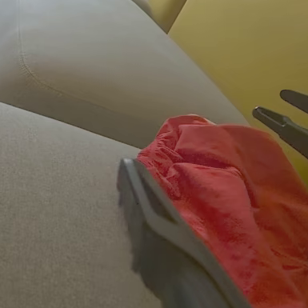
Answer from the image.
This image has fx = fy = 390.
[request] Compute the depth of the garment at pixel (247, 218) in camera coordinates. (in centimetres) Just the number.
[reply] 34.7
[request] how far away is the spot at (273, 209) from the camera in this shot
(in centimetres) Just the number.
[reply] 42.9
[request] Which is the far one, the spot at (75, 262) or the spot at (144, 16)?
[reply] spot at (144, 16)
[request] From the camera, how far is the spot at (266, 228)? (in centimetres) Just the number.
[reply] 42.1
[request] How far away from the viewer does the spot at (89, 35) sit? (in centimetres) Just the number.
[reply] 81.3
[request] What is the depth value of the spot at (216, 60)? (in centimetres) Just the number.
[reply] 120.5
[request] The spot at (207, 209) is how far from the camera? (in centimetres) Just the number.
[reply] 36.6
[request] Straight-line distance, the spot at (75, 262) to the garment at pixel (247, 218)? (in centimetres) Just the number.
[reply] 14.6
